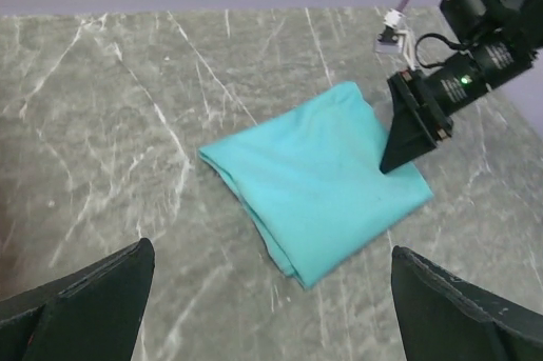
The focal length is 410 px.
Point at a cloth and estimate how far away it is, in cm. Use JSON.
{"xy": [302, 171], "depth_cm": 49.0}
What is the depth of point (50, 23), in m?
0.514
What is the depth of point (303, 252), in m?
0.439
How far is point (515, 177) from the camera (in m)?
0.660
